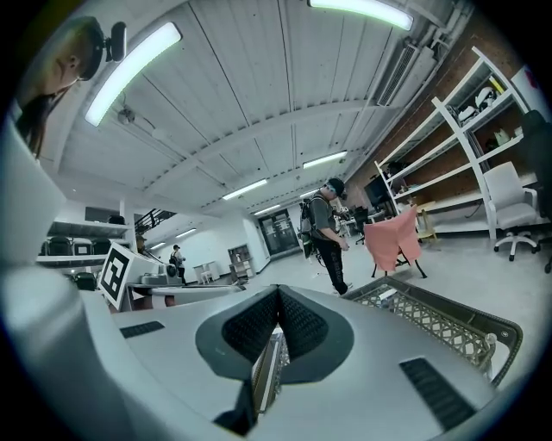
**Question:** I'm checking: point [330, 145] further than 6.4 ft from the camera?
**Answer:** yes

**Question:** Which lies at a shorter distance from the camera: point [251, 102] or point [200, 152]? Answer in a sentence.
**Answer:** Point [251, 102] is in front.

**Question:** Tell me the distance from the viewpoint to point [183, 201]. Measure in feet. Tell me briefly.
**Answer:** 10.9 ft from the camera.

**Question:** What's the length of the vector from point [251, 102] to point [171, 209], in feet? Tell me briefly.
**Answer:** approx 10.7 ft

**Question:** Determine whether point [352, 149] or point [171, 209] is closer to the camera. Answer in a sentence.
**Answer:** Point [171, 209] is the nearer one.

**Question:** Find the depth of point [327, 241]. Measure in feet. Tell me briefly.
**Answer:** Depth: 4.9 ft.

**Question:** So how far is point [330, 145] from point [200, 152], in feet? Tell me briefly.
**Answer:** Around 10.2 ft, point to point.

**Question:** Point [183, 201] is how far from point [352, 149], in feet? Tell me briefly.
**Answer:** Roughly 17.9 ft in a straight line.

